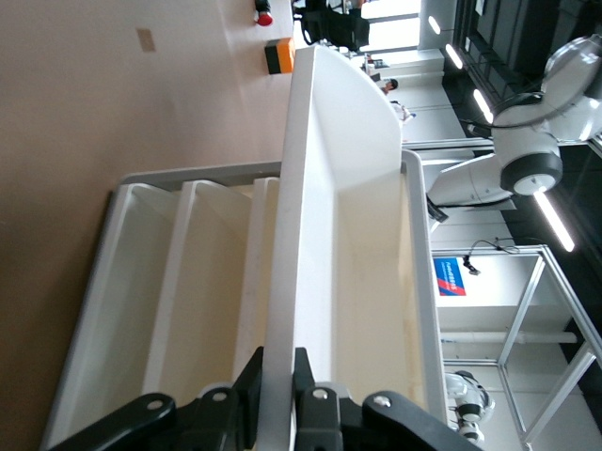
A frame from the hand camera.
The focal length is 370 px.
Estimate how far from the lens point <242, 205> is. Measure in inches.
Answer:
Somewhere near 13.5 inches.
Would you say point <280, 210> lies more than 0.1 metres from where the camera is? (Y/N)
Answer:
Y
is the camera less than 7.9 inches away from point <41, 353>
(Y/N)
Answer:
N
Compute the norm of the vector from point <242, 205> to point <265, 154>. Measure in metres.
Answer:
They're about 0.604 metres apart.
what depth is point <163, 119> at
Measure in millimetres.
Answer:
I'd estimate 450 millimetres.
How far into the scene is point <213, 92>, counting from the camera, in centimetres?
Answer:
Close to 60.9 centimetres.
